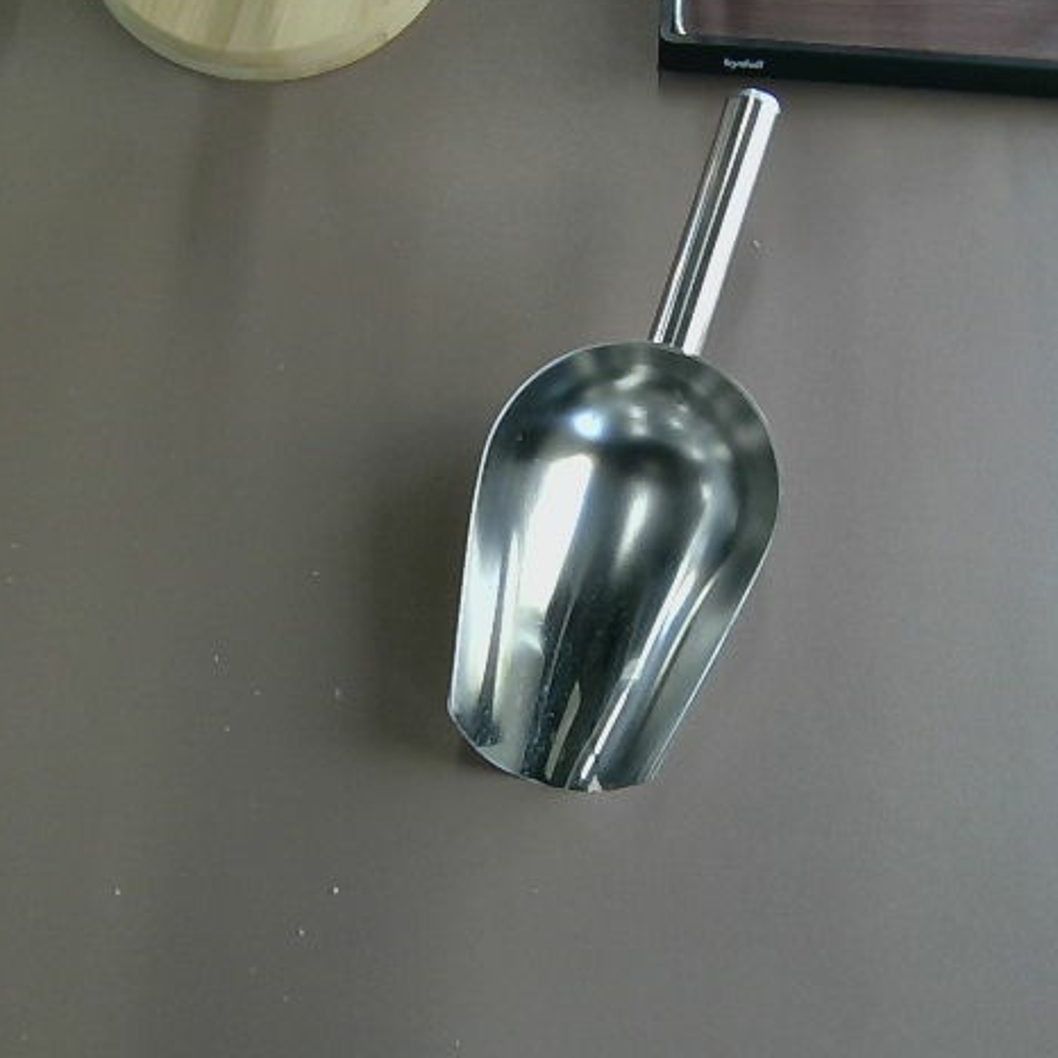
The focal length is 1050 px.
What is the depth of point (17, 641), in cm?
35.8
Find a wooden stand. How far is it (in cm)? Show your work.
Location: (232, 23)
Endpoints: (123, 23), (407, 23)
Size in the image = 407 - 123 = 284 px
Real size ~ 11.0 cm
Depth = focal length * real size / size in the image = 1050 * 11.0 / 284 = 40.7 cm
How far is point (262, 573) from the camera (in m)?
0.365
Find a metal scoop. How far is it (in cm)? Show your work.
Location: (625, 502)
Endpoints: (504, 408), (775, 462)
Size in the image = sqrt((775 - 504)**2 + (462 - 408)**2) = 276 px
Real size ~ 8.8 cm
Depth = focal length * real size / size in the image = 1050 * 8.8 / 276 = 33.5 cm
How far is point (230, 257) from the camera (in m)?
0.393
